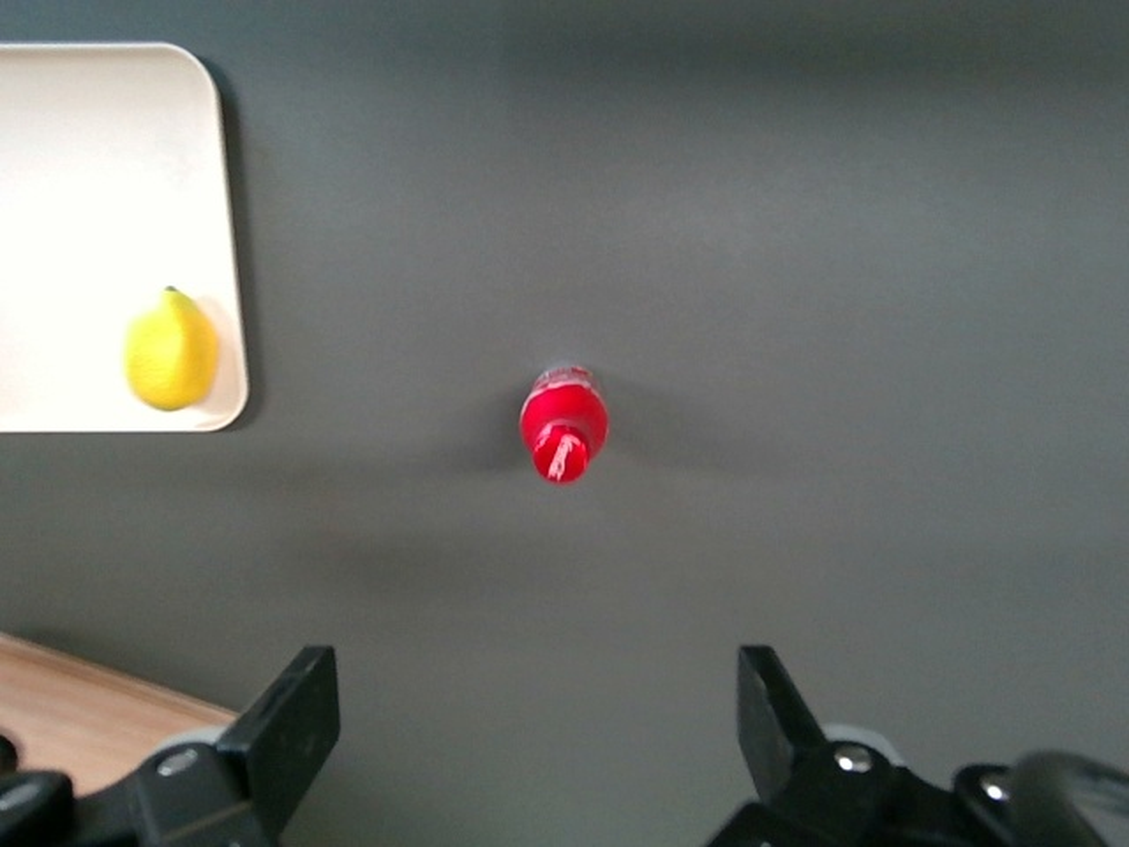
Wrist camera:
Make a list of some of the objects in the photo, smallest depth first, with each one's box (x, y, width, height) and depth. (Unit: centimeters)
- red bottle: [520, 365, 89, 118], 34.1 cm
- yellow pear: [125, 286, 94, 125], 45.8 cm
- white tray: [0, 44, 247, 388], 47.0 cm
- wooden board: [0, 633, 235, 161], 49.3 cm

